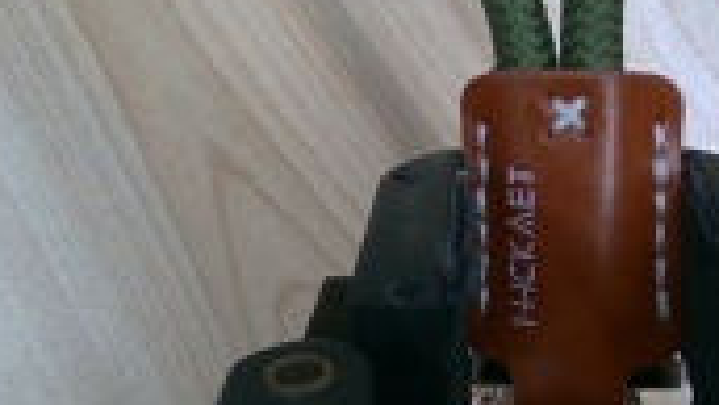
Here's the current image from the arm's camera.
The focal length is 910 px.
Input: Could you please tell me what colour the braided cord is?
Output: The braided cord is green.
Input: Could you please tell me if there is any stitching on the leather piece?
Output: Yes, there is.
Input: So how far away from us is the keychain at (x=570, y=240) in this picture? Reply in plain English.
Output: Relative to the camera, the keychain at (x=570, y=240) sits at a depth of 9.3 cm.
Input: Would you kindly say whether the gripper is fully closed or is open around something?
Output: The gripper is not fully closed, as its jaws are apart with a leather item between them.
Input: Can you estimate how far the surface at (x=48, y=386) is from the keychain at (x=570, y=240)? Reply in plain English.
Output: A string stretched from the keychain at (x=570, y=240) to the surface at (x=48, y=386) would measure 13.1 cm.
